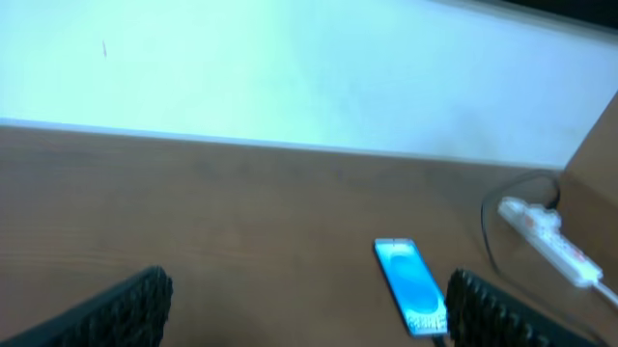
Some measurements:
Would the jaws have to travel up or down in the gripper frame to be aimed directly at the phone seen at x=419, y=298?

Down.

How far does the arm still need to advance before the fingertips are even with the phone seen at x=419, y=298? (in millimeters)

About 245 mm.

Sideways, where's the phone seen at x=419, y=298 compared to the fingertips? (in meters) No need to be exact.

Right 0.15 m.

